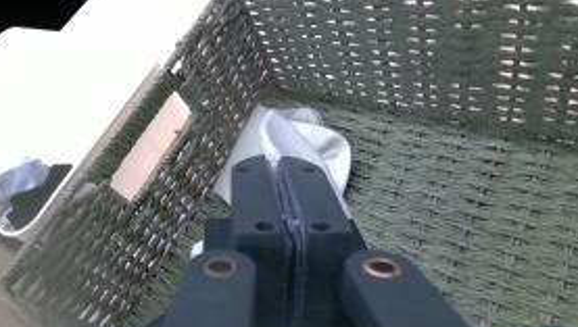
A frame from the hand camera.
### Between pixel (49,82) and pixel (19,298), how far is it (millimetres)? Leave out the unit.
364

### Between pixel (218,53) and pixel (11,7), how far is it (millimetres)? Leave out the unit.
1242

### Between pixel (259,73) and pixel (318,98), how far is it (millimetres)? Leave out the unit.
54

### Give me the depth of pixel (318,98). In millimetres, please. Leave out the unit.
387

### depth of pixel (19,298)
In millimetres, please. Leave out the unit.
228

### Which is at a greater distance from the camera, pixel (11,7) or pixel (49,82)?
pixel (11,7)

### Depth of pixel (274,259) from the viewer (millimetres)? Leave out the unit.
82

